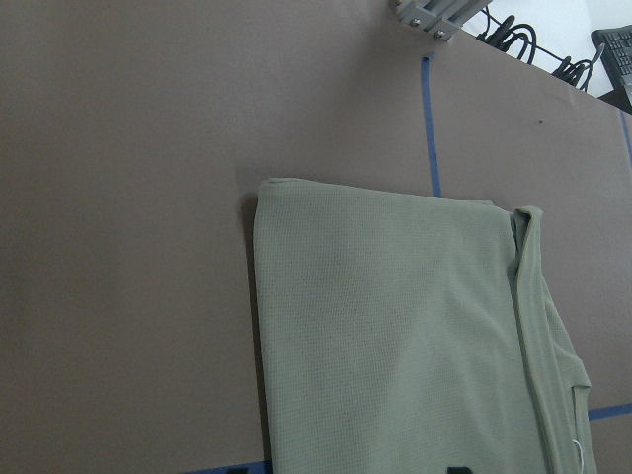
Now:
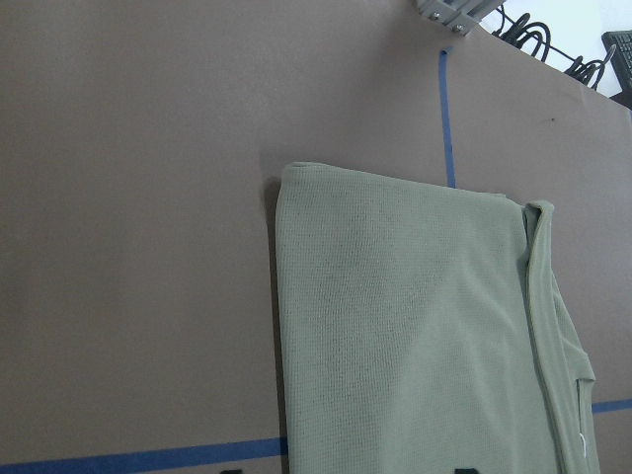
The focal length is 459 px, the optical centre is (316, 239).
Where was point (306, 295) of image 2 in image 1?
[287, 314]
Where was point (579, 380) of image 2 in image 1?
[574, 388]
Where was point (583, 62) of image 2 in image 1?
[571, 62]
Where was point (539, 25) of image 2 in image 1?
[525, 26]
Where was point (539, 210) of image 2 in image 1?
[528, 216]
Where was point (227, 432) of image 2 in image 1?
[205, 459]
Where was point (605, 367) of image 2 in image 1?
[601, 373]
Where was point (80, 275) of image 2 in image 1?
[47, 303]
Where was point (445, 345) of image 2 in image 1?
[433, 358]
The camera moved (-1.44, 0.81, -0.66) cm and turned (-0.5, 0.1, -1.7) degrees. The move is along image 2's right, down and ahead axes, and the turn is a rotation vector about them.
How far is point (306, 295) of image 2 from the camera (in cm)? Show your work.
Match in image 1: (287, 314)
Lens distortion: small
With the camera's turn undone = (287, 314) rotated by (0.5, -0.1, 1.7) degrees = (284, 309)
Disparity in x = 284 - 306 = -22 px
Pixels from centre = 284 - 316 = -32 px
Depth = (focal length * move right - pixels from centre * move ahead) / disparity = (459 * (-1.44) - (-32) * (-0.66)) / (-22) = (-660.96 - 21.12) / (-22) = -682.08 / (-22) = 31.0 cm
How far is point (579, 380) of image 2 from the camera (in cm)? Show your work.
Match in image 1: (574, 388)
Lens distortion: small
With the camera's turn undone = (574, 388) rotated by (0.5, -0.1, 1.7) degrees = (568, 391)
Disparity in x = 568 - 579 = -11 px
Pixels from centre = 568 - 316 = 252 px
Depth = (focal length * move right - pixels from centre * move ahead) / disparity = (459 * (-1.44) - 252 * (-0.66)) / (-11) = (-660.96 - (-166.32)) / (-11) = -494.64 / (-11) = 45.0 cm
